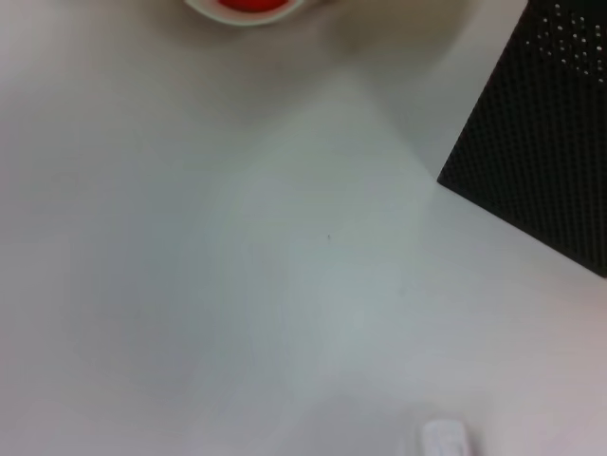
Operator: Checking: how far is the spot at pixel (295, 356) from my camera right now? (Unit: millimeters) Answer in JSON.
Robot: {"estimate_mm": 198}
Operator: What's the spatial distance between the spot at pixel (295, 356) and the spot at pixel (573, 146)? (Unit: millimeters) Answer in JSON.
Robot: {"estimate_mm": 109}
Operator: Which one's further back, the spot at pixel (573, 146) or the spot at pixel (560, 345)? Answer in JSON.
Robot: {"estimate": "spot at pixel (560, 345)"}
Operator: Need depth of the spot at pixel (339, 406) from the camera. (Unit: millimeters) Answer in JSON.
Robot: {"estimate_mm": 193}
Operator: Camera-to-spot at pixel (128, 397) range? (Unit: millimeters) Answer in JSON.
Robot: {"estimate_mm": 194}
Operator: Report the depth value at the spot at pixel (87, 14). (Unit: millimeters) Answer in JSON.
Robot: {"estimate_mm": 245}
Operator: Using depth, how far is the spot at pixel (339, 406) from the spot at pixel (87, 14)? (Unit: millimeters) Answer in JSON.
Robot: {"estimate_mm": 189}
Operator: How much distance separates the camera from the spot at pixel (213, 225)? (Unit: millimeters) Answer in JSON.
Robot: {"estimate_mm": 214}
